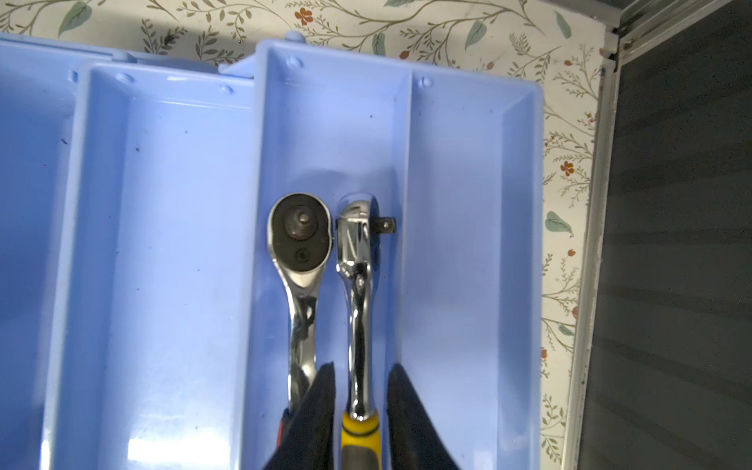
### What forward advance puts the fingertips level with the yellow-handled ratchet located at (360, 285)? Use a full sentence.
Along the gripper's pointing direction, the yellow-handled ratchet located at (360, 285) lies ahead of the fingertips by 0.021 m.

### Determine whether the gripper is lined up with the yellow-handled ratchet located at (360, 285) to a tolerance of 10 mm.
No.

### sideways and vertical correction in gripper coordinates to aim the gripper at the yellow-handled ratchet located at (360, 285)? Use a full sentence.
Aligning the claw with the yellow-handled ratchet located at (360, 285) in the gripper's frame takes 0.001 m right and 0.023 m up.

